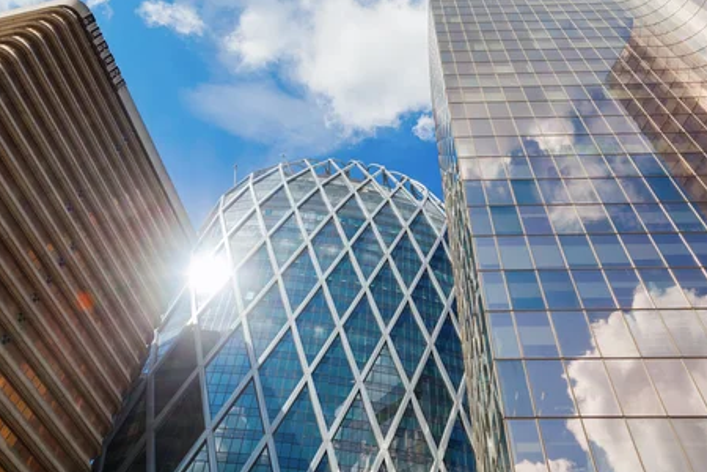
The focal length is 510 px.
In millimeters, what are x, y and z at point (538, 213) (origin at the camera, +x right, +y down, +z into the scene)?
(9710, -1195, 26161)

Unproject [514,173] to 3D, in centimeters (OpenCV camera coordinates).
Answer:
(915, -352, 2825)

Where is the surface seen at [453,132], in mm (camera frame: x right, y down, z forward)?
(6334, -6503, 31706)

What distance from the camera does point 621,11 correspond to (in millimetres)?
44885

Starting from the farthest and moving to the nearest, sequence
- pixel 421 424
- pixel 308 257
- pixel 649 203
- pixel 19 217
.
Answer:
pixel 308 257 > pixel 421 424 > pixel 19 217 > pixel 649 203

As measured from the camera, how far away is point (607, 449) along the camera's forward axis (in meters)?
17.6

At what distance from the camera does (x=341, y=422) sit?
178ft

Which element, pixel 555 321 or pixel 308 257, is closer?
pixel 555 321

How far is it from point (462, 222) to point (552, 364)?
1291cm

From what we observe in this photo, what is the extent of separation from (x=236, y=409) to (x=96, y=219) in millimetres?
23536

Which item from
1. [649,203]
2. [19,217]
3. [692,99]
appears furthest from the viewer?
[19,217]

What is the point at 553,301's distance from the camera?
73.5 ft

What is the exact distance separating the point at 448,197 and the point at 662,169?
1516 centimetres

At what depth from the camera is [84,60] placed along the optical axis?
149 feet

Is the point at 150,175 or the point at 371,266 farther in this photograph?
the point at 371,266

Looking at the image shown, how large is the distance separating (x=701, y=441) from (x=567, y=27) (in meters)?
36.2

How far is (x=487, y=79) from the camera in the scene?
3577cm

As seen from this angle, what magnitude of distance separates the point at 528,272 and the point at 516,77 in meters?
18.2

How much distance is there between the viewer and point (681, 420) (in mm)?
17893

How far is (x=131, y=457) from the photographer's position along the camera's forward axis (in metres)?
53.0

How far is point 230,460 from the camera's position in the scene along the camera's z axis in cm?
5142

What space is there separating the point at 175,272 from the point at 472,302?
141ft

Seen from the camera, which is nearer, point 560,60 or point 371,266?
point 560,60
